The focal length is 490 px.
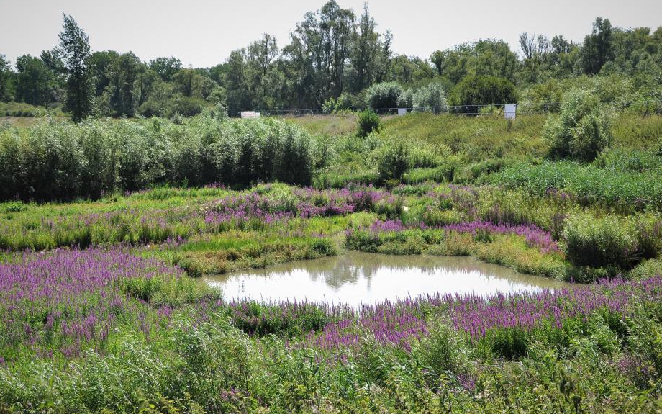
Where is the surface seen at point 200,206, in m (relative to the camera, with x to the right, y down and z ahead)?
(-4.49, -0.03, 16.80)

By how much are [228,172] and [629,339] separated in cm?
1883

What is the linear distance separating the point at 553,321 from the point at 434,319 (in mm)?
1674

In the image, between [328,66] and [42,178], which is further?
[328,66]

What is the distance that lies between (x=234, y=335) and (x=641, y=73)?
57.9m

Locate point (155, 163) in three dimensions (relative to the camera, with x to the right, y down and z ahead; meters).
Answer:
(-7.87, -1.96, 21.86)

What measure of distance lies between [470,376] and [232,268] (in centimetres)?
848

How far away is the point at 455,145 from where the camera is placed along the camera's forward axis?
27596 millimetres

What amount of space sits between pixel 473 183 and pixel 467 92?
2376 cm

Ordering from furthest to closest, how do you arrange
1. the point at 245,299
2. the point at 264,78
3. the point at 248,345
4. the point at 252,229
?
the point at 264,78 > the point at 252,229 > the point at 245,299 > the point at 248,345

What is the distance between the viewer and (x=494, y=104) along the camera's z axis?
119ft

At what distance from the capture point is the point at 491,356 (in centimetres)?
584

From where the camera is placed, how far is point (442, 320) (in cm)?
658

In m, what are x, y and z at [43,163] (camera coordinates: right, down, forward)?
(-10.89, -1.66, 18.51)

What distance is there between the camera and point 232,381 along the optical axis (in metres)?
4.94

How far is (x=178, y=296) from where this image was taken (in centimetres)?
962

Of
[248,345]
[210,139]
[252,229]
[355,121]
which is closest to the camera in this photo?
[248,345]

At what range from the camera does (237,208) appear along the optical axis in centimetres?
1681

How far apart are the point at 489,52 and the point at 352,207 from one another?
60.3 m

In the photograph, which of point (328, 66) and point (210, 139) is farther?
point (328, 66)

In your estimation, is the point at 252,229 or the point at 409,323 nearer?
the point at 409,323

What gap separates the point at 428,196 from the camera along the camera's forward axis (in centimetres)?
1879

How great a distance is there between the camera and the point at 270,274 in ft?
40.4
